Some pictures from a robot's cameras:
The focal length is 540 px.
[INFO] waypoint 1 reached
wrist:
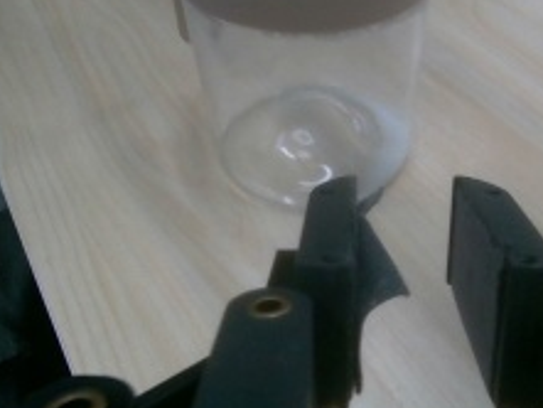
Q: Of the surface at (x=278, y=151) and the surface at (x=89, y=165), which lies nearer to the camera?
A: the surface at (x=278, y=151)
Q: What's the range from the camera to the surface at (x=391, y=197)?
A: 7.9 in
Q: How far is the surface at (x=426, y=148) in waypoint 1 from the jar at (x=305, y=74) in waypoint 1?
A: 3.2 in
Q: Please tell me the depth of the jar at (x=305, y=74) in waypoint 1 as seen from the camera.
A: 6.2 in
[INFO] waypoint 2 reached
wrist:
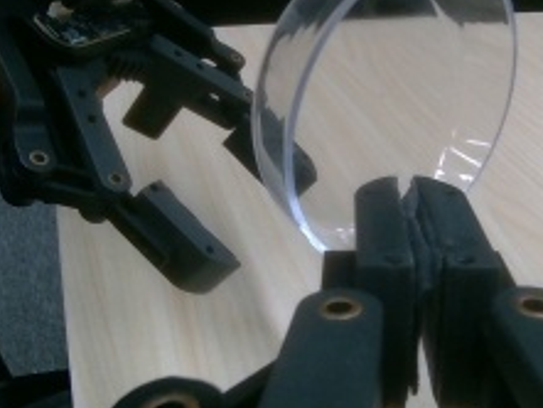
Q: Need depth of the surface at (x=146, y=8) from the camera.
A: 8.9 in
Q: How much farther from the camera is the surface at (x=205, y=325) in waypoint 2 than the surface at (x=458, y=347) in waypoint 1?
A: 3.9 in
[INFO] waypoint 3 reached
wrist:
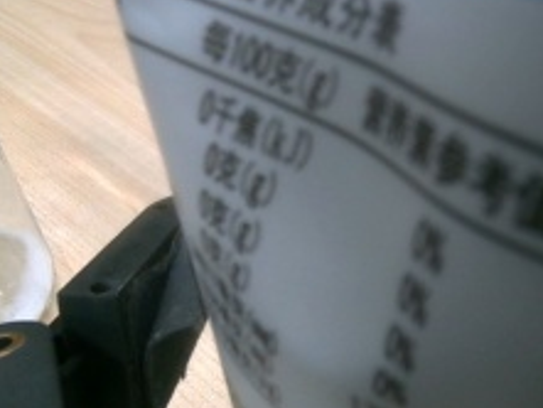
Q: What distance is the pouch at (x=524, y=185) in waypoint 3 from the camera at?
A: 1.5 in
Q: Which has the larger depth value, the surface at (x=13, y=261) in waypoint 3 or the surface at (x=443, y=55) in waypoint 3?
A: the surface at (x=13, y=261) in waypoint 3
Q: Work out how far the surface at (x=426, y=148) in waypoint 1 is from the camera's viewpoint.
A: 8.5 in
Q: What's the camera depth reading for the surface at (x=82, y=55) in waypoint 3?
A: 11.5 in
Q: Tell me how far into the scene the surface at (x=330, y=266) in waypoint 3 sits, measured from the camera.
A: 2.0 in
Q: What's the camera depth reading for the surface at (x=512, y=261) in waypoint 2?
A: 11.5 in
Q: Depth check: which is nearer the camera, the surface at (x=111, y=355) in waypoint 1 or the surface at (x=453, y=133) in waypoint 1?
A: the surface at (x=111, y=355) in waypoint 1
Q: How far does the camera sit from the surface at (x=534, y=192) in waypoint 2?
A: 13.4 in
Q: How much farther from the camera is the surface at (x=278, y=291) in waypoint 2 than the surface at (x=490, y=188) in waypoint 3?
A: 9.1 in
